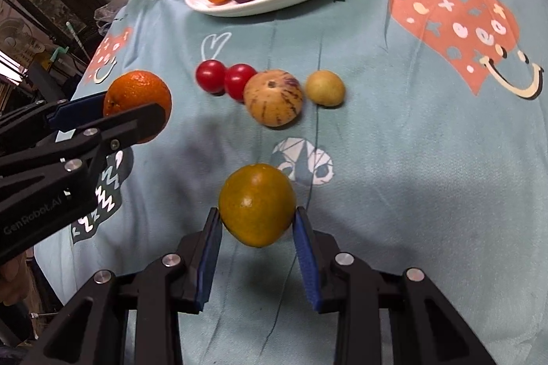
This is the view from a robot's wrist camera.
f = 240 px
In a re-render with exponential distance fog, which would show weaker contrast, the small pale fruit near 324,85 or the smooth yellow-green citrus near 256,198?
The small pale fruit.
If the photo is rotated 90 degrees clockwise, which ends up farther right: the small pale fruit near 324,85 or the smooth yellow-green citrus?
The small pale fruit.
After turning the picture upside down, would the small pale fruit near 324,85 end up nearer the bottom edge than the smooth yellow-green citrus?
Yes.
